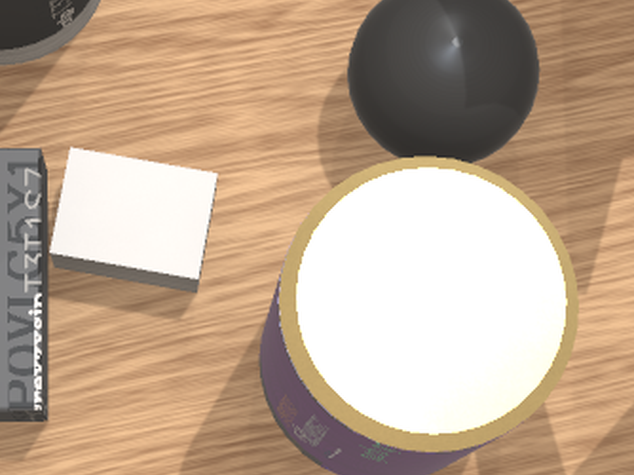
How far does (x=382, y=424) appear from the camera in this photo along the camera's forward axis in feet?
1.38

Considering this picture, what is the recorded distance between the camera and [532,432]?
0.54m

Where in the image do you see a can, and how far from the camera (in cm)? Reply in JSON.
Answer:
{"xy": [416, 320], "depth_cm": 42.7}

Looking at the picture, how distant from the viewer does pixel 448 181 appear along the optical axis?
1.428 feet

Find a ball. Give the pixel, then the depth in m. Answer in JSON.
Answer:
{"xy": [443, 71], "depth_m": 0.499}

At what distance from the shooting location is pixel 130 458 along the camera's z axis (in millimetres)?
523

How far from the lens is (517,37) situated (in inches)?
20.02
